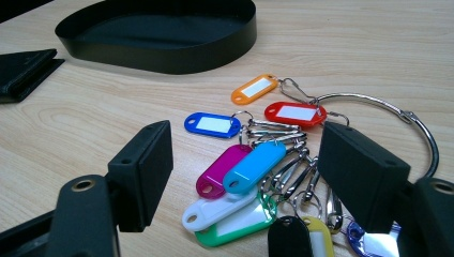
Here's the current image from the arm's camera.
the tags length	4.8 cm
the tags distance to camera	14.2 cm
